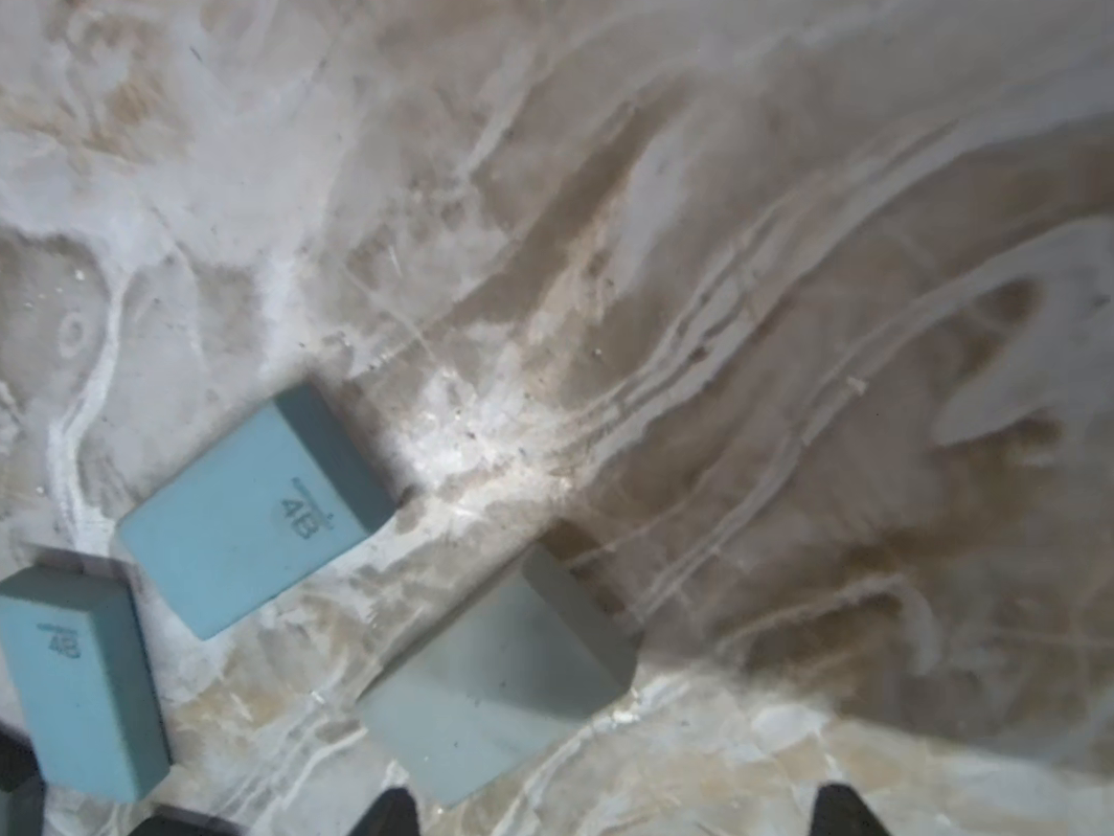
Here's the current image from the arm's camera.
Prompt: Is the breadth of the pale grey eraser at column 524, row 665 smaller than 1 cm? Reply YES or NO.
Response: NO.

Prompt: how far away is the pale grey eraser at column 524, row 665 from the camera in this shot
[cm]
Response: 10.9 cm from the camera.

